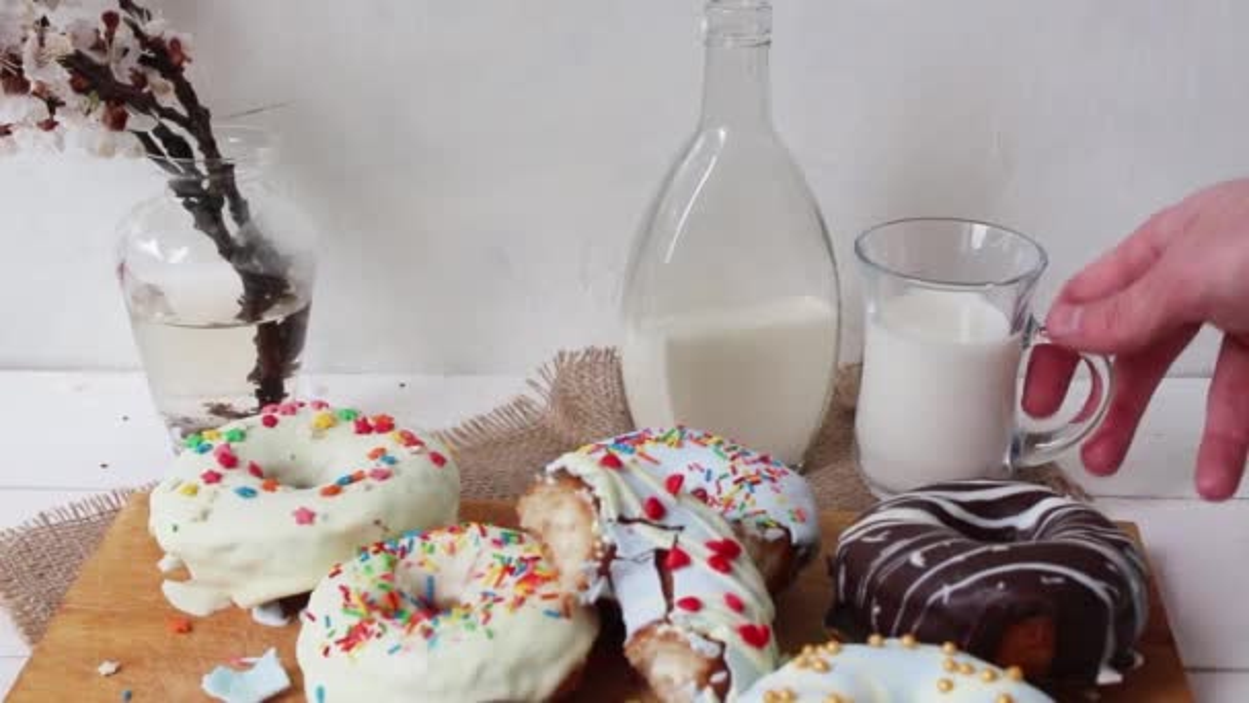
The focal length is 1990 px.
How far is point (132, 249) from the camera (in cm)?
70.7
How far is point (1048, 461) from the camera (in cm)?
69.6
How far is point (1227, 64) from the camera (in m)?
0.717
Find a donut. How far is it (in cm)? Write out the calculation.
Location: (999, 576)
Edges: (839, 547), (1147, 609)
Apparent size = sqrt((1147 - 839)^2 + (609 - 547)^2) = 314 px
Real size ≈ 9.1 cm
Depth = focal length * real size / apparent size = 1990 * 9.1 / 314 = 57.7 cm
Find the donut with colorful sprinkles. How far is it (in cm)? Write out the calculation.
Location: (292, 500)
Edges: (161, 541), (448, 451)
Apparent size = sqrt((448 - 161)^2 + (541 - 451)^2) = 301 px
Real size ≈ 9.4 cm
Depth = focal length * real size / apparent size = 1990 * 9.4 / 301 = 62.1 cm
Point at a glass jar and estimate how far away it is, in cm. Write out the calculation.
Location: (216, 284)
Edges: (212, 424), (224, 128)
Apparent size = sqrt((224 - 212)^2 + (424 - 128)^2) = 296 px
Real size ≈ 10.5 cm
Depth = focal length * real size / apparent size = 1990 * 10.5 / 296 = 70.6 cm
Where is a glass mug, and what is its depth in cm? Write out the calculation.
Location: (954, 356)
Edges: (943, 220), (962, 477)
Apparent size = sqrt((962 - 943)^2 + (477 - 220)^2) = 258 px
Real size ≈ 8.7 cm
Depth = focal length * real size / apparent size = 1990 * 8.7 / 258 = 67.1 cm
